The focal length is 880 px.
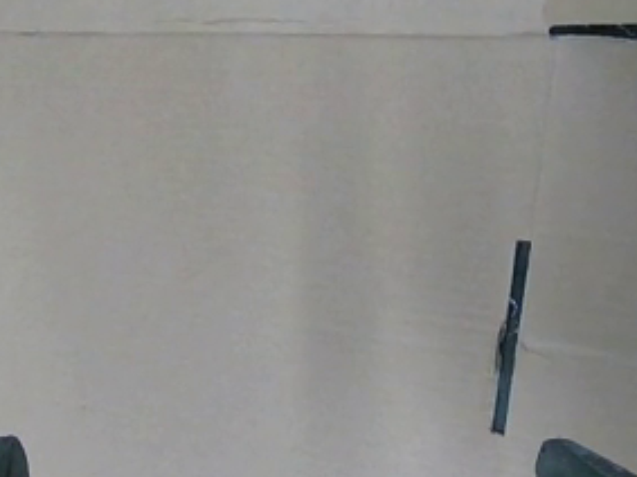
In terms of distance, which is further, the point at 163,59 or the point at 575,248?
the point at 163,59

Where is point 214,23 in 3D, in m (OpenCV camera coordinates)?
(-0.036, -0.073, 0.314)

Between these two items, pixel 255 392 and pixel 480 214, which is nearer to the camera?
pixel 480 214

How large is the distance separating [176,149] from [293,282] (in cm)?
6.5

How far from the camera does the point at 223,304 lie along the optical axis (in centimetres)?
30.9

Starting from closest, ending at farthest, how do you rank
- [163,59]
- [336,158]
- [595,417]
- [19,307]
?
[595,417] < [336,158] < [163,59] < [19,307]

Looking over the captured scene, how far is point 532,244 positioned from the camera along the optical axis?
27.0 centimetres

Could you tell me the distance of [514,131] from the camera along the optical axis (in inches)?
10.77

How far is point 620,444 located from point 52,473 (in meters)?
0.210

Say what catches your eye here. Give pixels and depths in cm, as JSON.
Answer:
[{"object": "slotted panel", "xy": [212, 266], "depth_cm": 31.1}]

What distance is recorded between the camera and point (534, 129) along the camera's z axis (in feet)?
0.891

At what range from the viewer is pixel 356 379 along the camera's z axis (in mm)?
289

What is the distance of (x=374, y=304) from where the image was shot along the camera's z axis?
0.288m

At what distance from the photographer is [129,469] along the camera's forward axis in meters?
0.321

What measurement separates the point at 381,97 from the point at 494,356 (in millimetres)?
90

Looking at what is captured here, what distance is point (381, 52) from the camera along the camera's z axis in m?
0.291

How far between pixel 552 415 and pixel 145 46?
190 millimetres

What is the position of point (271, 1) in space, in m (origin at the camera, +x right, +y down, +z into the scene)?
(-0.016, -0.079, 0.306)
